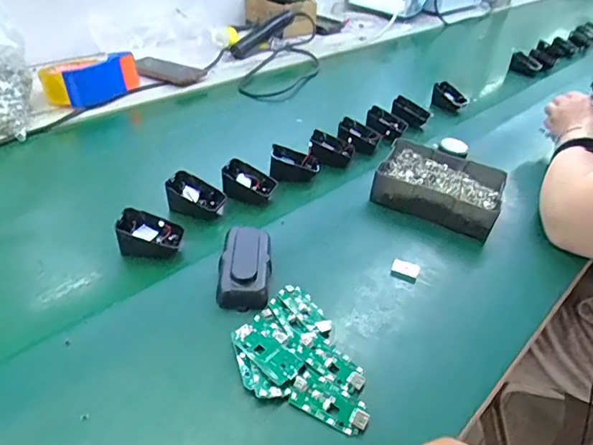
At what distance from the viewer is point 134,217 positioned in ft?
1.756

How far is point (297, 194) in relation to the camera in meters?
0.666

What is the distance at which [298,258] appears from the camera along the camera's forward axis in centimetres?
53.8

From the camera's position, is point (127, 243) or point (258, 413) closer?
point (258, 413)

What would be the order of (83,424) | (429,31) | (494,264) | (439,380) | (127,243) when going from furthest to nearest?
(429,31)
(494,264)
(127,243)
(439,380)
(83,424)

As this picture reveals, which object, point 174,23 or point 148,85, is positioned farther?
point 174,23

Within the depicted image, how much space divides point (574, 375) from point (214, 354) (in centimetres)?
59.3

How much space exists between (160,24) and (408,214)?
30.16 inches

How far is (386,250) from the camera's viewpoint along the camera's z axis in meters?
0.575

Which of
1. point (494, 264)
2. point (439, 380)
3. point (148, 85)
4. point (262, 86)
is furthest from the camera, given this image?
point (262, 86)

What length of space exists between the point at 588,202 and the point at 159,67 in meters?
0.847

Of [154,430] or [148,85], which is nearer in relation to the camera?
[154,430]

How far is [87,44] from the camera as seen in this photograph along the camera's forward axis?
3.368 feet

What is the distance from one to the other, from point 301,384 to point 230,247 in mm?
167

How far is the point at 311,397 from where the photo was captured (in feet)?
1.315

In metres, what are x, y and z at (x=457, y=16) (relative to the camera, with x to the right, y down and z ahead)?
(0.670, -0.858, 2.026)

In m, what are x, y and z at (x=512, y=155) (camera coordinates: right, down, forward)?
(0.397, -0.123, 0.894)

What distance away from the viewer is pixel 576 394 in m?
0.740

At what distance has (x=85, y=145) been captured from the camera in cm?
81.6

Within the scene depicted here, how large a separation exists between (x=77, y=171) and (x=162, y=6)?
0.505 m

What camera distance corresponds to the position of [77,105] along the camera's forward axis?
81.4 cm

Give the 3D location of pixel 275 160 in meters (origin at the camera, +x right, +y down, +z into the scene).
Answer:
(-0.029, -0.086, 0.675)

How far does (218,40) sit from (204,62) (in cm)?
6.7
